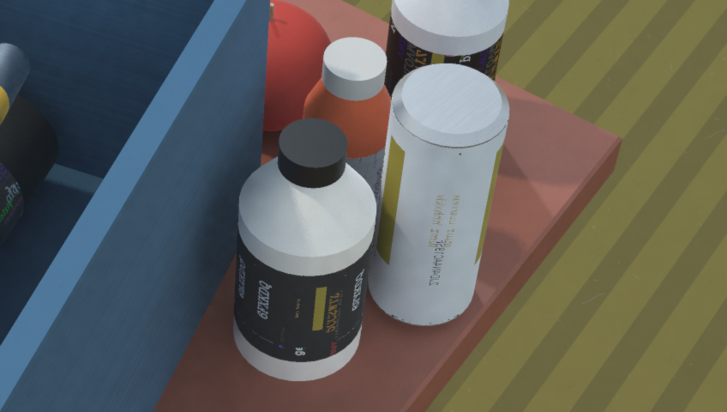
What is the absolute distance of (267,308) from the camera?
0.811 m

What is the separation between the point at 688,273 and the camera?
1.716 m

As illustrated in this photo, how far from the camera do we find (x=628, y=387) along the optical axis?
1.617 m

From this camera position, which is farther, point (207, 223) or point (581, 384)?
point (581, 384)

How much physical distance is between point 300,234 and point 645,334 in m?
0.938

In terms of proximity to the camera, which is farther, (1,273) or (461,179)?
(1,273)

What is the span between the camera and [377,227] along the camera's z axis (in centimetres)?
84.6

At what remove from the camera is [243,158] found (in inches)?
33.45

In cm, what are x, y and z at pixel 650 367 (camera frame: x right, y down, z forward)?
(26.4, 14.9, 163.4)

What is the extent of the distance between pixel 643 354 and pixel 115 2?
3.050 ft

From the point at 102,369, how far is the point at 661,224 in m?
1.110

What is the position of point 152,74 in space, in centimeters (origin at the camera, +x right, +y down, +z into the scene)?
(-10.1, -6.3, 85.1)

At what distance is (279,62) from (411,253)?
0.457 feet

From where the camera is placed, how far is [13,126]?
0.861 meters

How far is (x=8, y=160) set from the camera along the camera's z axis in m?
0.852

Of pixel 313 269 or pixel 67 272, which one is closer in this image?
pixel 67 272

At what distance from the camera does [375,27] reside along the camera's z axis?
1.019 m
